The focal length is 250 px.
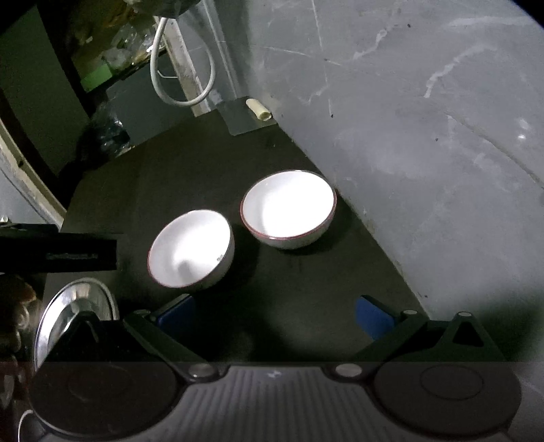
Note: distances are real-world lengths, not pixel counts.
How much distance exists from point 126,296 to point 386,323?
263mm

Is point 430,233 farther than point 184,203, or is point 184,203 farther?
point 184,203

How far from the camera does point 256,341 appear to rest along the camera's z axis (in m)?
0.190

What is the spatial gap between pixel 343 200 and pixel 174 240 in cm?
18.1

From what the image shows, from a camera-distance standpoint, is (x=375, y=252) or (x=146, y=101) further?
(x=146, y=101)

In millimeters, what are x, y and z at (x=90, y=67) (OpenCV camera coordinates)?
(-1389, -1253, 1187)

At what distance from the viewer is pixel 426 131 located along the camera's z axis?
0.111 metres

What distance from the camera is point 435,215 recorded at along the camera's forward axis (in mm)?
134

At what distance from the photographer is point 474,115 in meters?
0.075

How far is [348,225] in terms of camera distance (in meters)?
0.241

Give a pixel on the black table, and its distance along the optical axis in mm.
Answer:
[306, 289], 210 mm

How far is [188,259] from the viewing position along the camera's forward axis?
0.797 ft

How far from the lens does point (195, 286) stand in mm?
196

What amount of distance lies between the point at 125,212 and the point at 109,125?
1525 mm

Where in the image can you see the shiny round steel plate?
[77,311]

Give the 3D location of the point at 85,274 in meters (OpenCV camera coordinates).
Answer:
(-0.270, 0.057, 0.283)

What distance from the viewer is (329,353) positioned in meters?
0.172

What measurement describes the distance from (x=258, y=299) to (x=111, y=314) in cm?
14.7

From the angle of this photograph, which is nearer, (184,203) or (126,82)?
(184,203)
